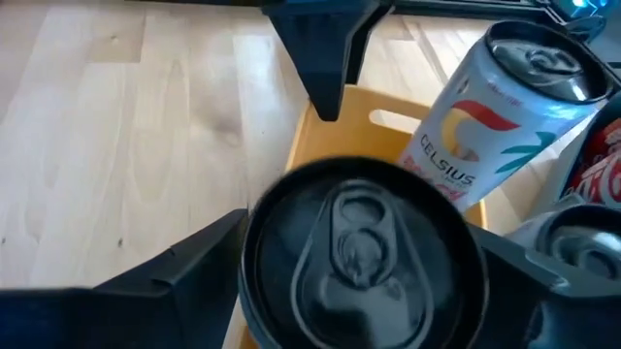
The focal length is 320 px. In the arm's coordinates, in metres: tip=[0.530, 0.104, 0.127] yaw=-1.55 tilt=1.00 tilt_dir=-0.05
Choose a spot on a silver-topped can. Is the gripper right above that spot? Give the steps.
Silver-topped can: at (361, 254)
Going straight down, the gripper lands at: (339, 227)
Gap right in the image ≈ 0.001 m
Gap up in the image ≈ -0.018 m
Image right, in the arm's axes = (cos(yaw), sin(yaw)) = (cos(-1.55), sin(-1.55)) = (0.021, -1.000)
Image up, in the arm's axes = (-sin(yaw), cos(yaw)) = (1.000, 0.021)
Move = gap right × image right + gap up × image up = 0.001 × (0.021, -1.000) + (-0.018) × (1.000, 0.021) = (-0.018, -0.001) m
Goal = tip + move = (0.530, 0.104) + (-0.018, -0.001) = (0.512, 0.103) m
Distance to move = √((-0.018)² + (-0.001)²) = 0.018 m
Lined up (within 0.02 m)? 0.018 < 0.02, so yes
